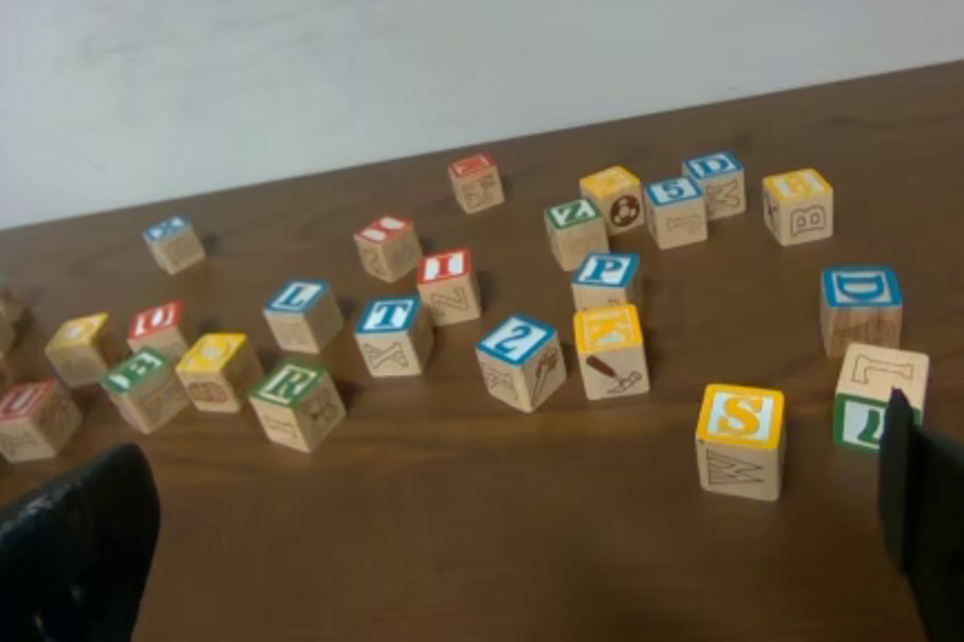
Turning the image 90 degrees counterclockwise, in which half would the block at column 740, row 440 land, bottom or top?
Top.
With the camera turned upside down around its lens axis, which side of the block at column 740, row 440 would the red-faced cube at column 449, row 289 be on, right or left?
Right.
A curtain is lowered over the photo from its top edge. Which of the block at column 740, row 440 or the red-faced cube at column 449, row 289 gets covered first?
The red-faced cube.
